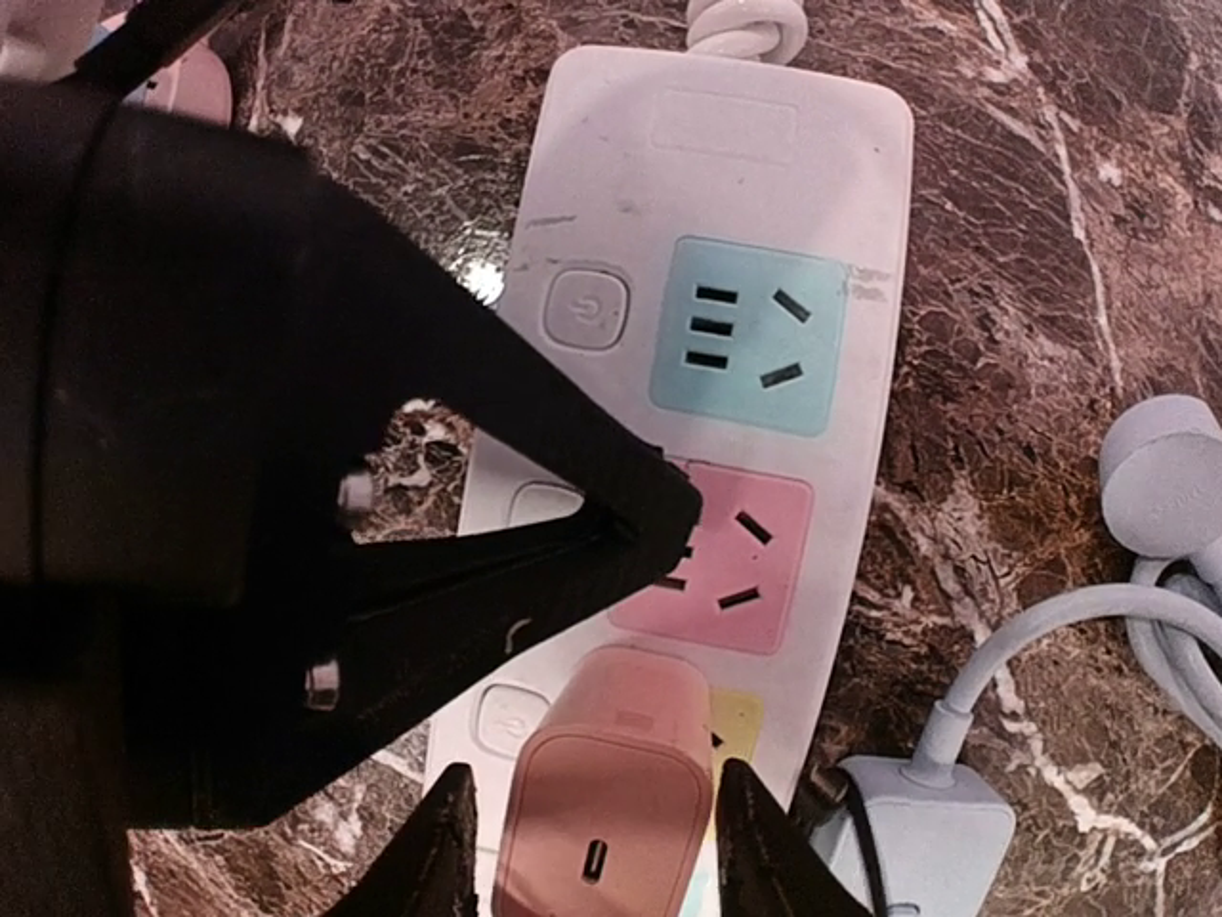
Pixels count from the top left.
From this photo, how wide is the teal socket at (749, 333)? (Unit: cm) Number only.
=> 3.4
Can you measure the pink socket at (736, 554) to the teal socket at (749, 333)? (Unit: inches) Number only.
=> 1.6
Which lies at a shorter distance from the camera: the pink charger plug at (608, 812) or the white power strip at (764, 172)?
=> pink charger plug
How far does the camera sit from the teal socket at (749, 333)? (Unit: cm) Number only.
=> 11.7
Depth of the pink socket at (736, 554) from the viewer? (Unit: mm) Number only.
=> 118
